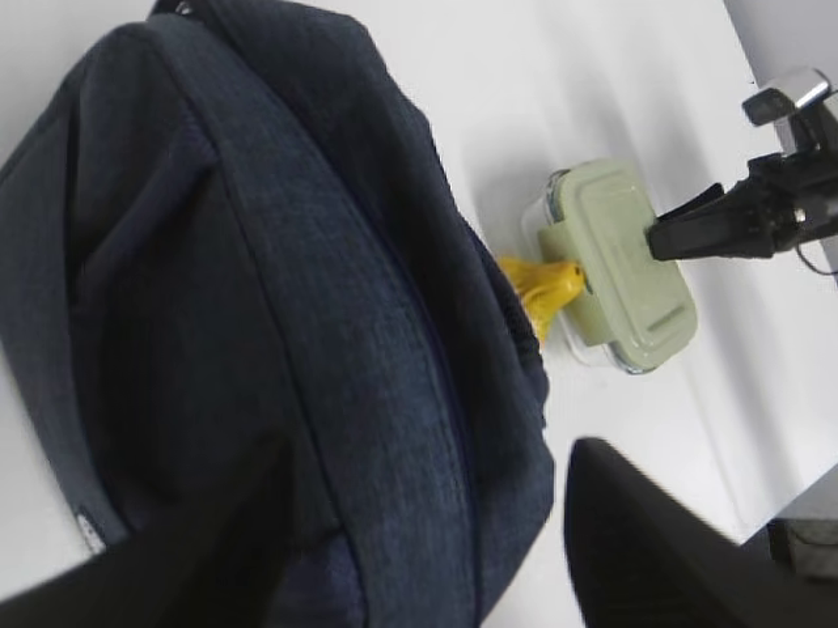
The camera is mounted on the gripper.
The sideways and vertical offset from the gripper's axis to the bag at (262, 327) is 1.8 inches left and 0.1 inches up.
Measured along the approach axis, the fingertips are short of the bag at (262, 327) by 2.4 inches.
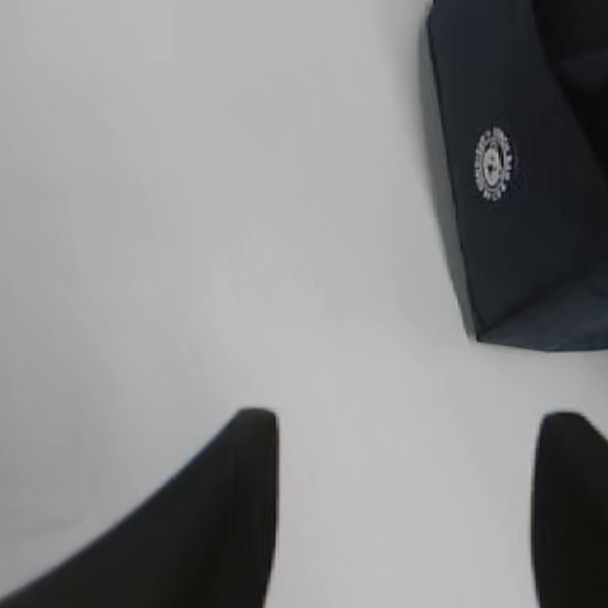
Measured along the approach axis, the fingertips are short of the small white logo by 10.5 inches.
